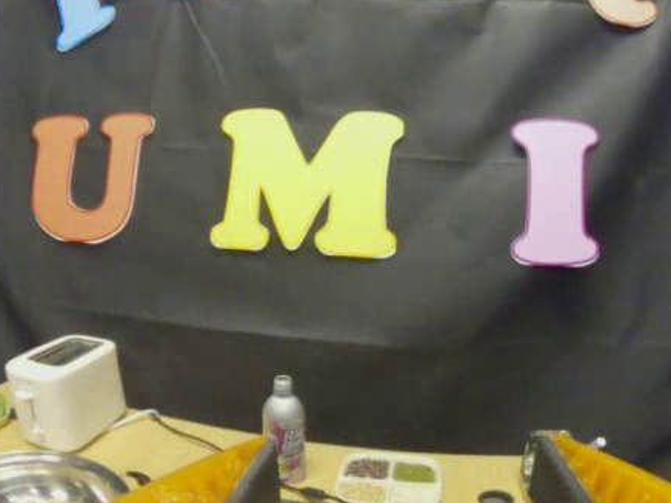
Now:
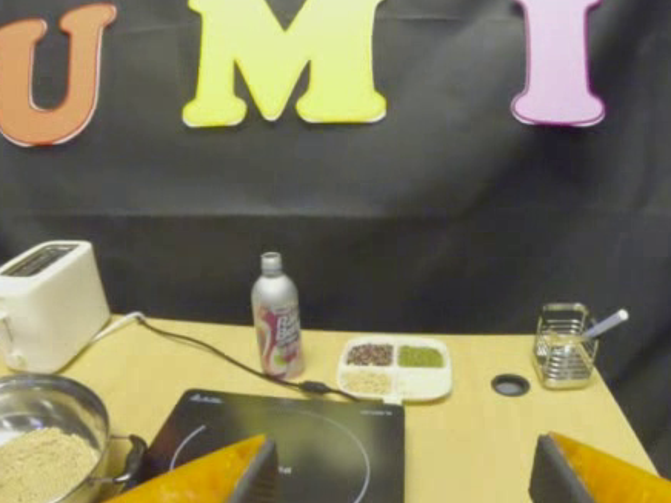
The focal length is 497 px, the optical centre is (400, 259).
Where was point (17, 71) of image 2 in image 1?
[58, 166]
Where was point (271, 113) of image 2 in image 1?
[291, 242]
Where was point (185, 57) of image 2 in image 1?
[216, 179]
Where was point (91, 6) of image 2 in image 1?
[131, 114]
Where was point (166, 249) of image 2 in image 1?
[186, 359]
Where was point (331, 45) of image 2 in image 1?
[350, 182]
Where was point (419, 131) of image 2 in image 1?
[425, 269]
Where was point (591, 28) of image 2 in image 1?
[589, 168]
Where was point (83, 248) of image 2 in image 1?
[108, 346]
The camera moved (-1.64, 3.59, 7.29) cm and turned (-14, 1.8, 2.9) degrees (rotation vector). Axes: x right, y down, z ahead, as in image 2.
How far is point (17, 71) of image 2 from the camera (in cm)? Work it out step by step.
Same point in image 1: (58, 166)
Lens distortion: too large to triangulate
Depth by eye ≈ 68.2 cm
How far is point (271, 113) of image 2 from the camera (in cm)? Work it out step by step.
Same point in image 1: (291, 242)
Lens distortion: too large to triangulate
Depth by eye ≈ 77.5 cm
